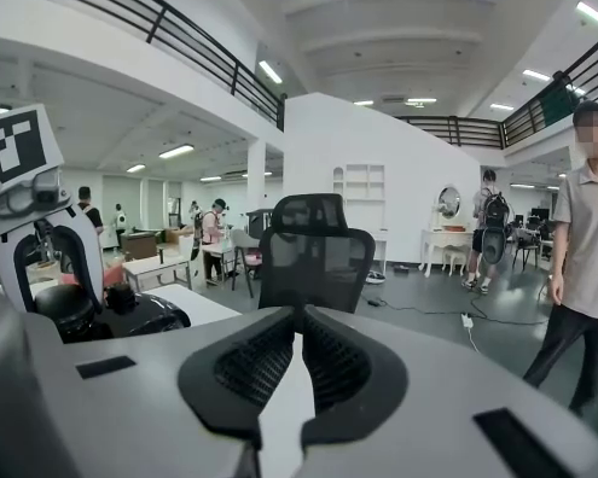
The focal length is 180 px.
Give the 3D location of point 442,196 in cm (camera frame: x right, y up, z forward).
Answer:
(303.4, 83.3, 320.9)

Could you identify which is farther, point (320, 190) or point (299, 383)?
point (320, 190)

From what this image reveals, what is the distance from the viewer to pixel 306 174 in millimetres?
4006

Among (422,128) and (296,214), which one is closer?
(296,214)

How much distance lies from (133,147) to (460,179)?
7786 mm

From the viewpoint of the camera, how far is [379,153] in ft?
11.30

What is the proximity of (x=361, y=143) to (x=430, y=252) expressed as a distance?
8.873 ft

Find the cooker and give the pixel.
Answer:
[132, 316]

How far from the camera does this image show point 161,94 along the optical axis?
1.56 m

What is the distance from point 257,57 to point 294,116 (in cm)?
216.0

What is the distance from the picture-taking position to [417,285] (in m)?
2.92

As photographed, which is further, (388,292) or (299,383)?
(388,292)

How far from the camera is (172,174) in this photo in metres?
5.81

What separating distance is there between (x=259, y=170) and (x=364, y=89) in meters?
5.39

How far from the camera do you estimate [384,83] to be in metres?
4.80

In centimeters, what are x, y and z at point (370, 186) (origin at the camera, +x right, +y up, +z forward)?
(151.3, 109.0, 361.9)

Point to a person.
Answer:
(597,219)

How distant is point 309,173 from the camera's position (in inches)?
156.30

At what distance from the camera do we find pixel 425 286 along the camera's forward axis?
282.3cm
